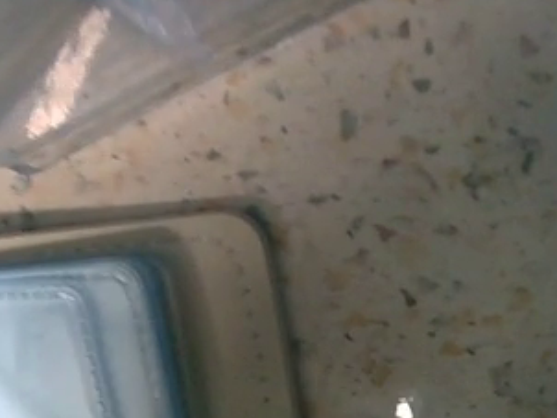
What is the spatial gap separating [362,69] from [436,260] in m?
0.022

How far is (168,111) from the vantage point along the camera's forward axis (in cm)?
8.7

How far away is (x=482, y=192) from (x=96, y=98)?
0.047 m

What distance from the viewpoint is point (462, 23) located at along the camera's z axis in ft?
0.244

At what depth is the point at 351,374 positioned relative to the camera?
0.088m

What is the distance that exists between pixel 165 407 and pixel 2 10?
5.4cm

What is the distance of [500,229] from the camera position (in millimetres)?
78

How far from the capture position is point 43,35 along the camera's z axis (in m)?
0.090

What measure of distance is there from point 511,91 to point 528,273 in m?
0.019

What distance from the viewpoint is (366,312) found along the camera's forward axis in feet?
0.280

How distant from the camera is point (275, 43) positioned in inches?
3.19

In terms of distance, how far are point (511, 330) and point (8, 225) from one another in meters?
0.067

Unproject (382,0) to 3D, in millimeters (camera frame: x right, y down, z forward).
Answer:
(11, -21, 76)

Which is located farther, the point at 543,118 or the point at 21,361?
the point at 21,361

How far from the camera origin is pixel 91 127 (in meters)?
0.091

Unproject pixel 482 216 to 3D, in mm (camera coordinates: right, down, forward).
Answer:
(22, 1, 78)

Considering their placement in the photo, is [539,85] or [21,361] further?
[21,361]

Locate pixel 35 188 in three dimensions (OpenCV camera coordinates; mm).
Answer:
(-32, -2, 97)

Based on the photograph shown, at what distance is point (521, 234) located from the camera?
7.7 cm
